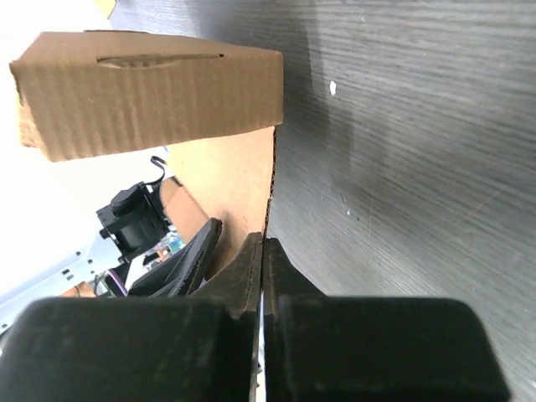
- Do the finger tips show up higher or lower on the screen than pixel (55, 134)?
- lower
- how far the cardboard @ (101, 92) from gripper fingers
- 87 mm
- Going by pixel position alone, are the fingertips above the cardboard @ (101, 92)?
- no
